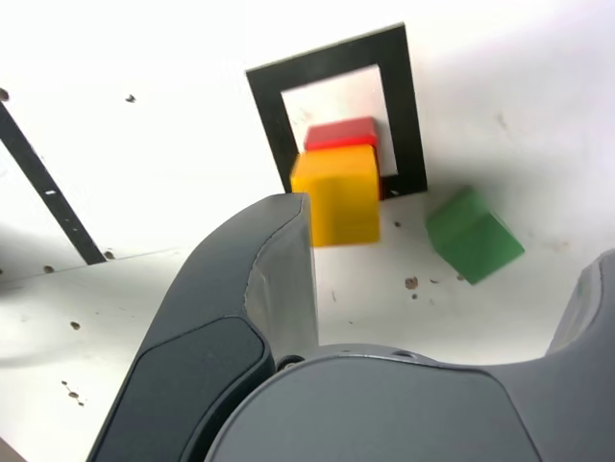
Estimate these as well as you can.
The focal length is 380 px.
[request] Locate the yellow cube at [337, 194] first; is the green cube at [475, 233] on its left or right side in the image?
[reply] right
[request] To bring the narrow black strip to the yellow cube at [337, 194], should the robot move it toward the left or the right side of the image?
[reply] right
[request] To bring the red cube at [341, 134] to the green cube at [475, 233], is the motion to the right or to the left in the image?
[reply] right
